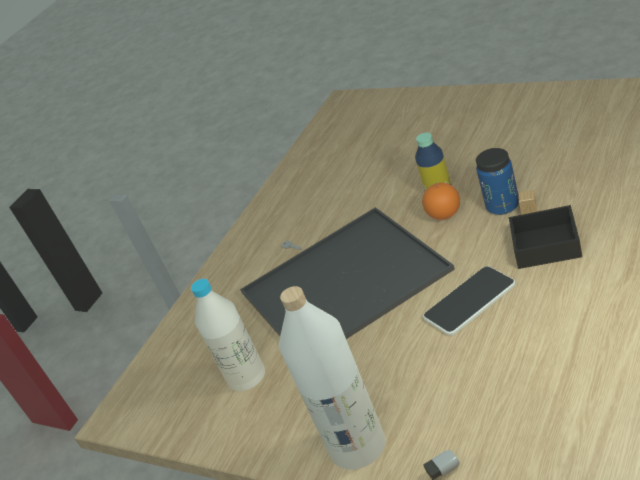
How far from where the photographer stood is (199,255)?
3.475 meters

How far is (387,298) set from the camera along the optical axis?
156.3 centimetres

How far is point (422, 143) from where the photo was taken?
66.48 inches

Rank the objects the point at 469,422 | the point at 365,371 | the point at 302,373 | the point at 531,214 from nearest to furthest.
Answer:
the point at 302,373 < the point at 469,422 < the point at 365,371 < the point at 531,214

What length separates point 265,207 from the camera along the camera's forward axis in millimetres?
1914

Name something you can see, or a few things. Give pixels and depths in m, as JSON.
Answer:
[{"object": "bottle", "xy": [329, 382], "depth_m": 1.192}]

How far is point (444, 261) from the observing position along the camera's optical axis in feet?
5.196

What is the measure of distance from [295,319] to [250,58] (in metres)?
3.793

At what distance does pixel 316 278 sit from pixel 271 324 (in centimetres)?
13.6

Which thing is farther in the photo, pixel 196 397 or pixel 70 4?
pixel 70 4

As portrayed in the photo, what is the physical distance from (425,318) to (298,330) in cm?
38.8

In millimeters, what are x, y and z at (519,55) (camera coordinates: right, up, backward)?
(879, 812, -3928)

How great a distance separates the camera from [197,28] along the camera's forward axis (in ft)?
17.565

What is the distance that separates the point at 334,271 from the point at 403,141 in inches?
16.74

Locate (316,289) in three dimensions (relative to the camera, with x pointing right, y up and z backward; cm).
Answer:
(-0.6, -9.1, -164.2)

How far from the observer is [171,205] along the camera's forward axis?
3.835 meters

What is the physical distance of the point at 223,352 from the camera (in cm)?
144.3

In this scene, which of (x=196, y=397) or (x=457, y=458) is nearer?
(x=457, y=458)
